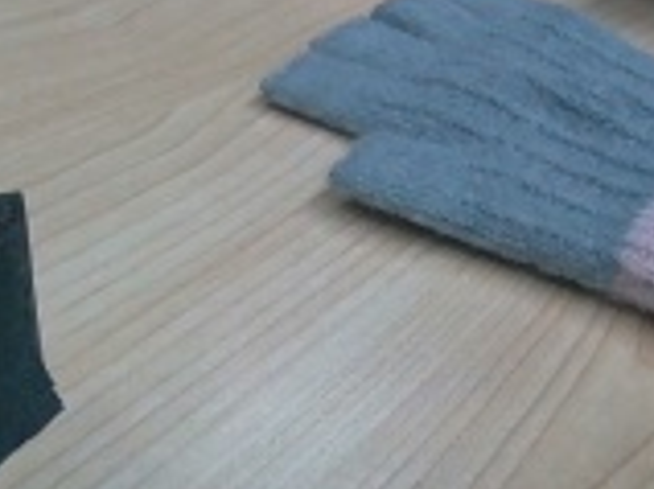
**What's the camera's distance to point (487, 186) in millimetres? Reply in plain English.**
About 194 millimeters from the camera.

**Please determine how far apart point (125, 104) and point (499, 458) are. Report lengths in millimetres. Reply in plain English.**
It comes to 134 millimeters.

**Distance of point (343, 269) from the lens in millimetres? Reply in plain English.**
Point (343, 269) sits about 189 millimeters away.

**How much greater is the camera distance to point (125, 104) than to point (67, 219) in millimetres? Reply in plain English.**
Close to 36 millimeters.

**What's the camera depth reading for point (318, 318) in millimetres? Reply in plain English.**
That's 178 millimeters.

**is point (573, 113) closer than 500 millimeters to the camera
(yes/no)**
Yes

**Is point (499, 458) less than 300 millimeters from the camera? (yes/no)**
Yes

